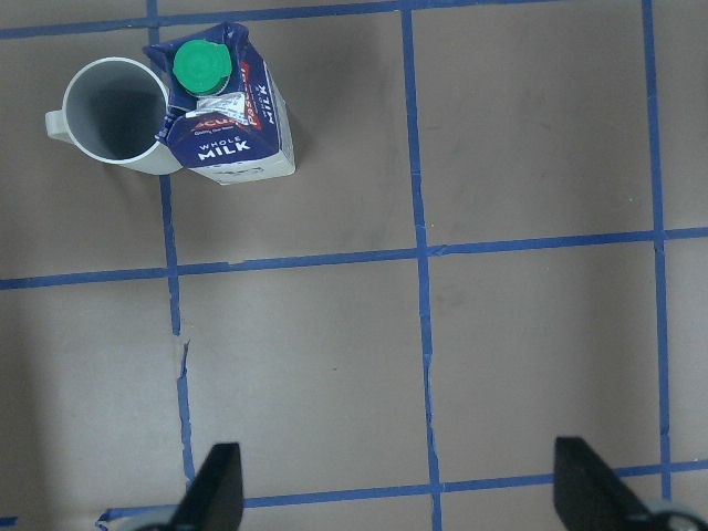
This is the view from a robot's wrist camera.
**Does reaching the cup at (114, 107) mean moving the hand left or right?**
left

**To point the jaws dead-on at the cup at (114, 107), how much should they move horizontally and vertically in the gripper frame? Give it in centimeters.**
left by 23.1 and up by 16.5

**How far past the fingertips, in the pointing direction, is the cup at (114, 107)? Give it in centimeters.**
32.2

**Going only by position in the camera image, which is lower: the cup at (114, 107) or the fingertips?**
the fingertips

